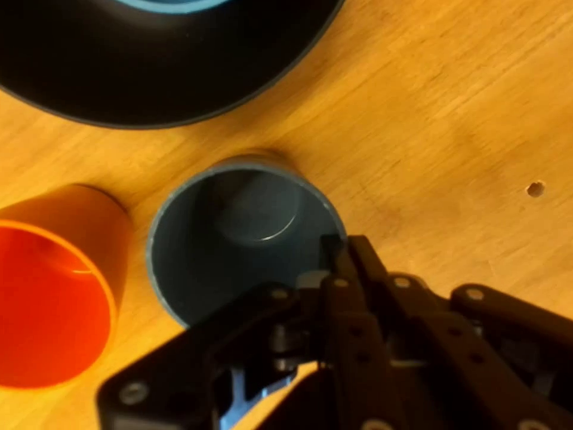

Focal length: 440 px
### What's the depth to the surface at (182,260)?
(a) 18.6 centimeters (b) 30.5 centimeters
(a) 18.6 centimeters

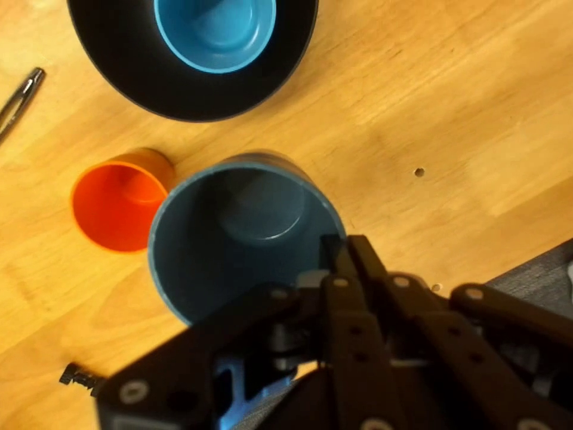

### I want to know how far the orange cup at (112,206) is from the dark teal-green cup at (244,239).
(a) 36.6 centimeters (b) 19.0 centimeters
(b) 19.0 centimeters

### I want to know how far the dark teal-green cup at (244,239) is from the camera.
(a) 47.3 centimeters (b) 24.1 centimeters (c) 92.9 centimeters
(b) 24.1 centimeters

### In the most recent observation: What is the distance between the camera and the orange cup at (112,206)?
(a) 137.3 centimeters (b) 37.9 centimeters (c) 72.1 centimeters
(b) 37.9 centimeters

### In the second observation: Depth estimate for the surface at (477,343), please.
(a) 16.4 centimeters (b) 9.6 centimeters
(b) 9.6 centimeters

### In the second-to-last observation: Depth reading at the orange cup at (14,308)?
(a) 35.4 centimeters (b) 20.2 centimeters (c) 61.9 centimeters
(b) 20.2 centimeters

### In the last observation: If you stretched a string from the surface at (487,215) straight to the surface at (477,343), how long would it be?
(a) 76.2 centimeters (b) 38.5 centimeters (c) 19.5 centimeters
(b) 38.5 centimeters

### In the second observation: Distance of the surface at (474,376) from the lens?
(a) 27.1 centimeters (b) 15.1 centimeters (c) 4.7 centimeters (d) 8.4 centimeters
(d) 8.4 centimeters

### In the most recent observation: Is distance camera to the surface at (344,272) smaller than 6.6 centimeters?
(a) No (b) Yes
(a) No

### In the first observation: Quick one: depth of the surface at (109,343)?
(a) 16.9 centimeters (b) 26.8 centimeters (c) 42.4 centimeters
(a) 16.9 centimeters

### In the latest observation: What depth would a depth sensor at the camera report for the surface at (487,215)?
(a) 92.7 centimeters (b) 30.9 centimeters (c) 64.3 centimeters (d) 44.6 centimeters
(d) 44.6 centimeters

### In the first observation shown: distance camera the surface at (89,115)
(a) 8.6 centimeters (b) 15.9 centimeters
(b) 15.9 centimeters

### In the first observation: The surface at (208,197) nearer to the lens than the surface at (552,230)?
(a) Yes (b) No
(a) Yes

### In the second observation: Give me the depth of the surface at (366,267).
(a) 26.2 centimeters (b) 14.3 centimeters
(b) 14.3 centimeters

